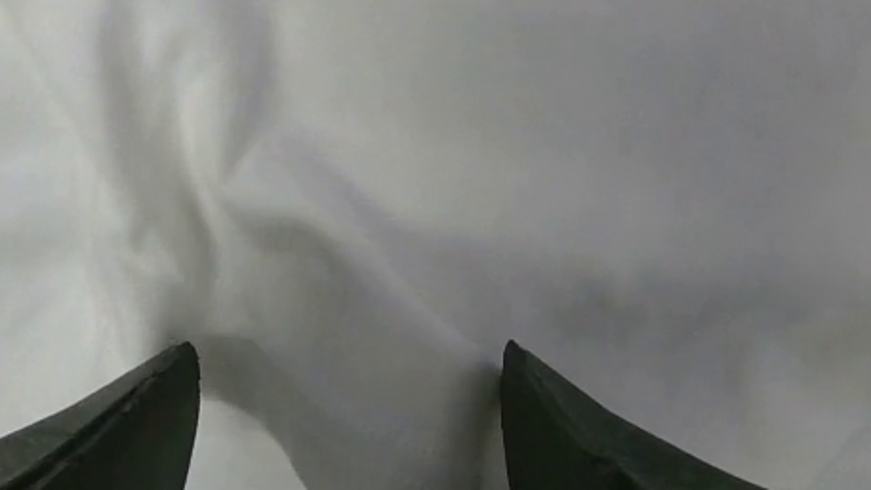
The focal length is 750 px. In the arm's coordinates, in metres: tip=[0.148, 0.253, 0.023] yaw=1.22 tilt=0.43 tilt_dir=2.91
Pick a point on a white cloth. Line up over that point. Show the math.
White cloth: at (347, 107)
Going straight down, the gripper lands at: (351, 346)
Offset right in the image ≈ 0.000 m
Offset up in the image ≈ 0.048 m
Image right, in the arm's axes = (cos(yaw), sin(yaw)) = (cos(1.22), sin(1.22)) = (0.344, 0.939)
Image up, in the arm's axes = (-sin(yaw), cos(yaw)) = (-0.939, 0.344)
Move = offset right · image right + offset up · image up = 0.000 · (0.344, 0.939) + 0.048 · (-0.939, 0.344) = (-0.045, 0.017) m
Target = tip + move = (0.148, 0.253) + (-0.045, 0.017) = (0.103, 0.270) m
Distance to move = √((-0.045)² + 0.017²) = 0.048 m
Already lined up (within 0.02 m)? 0.048 ≥ 0.02, so no
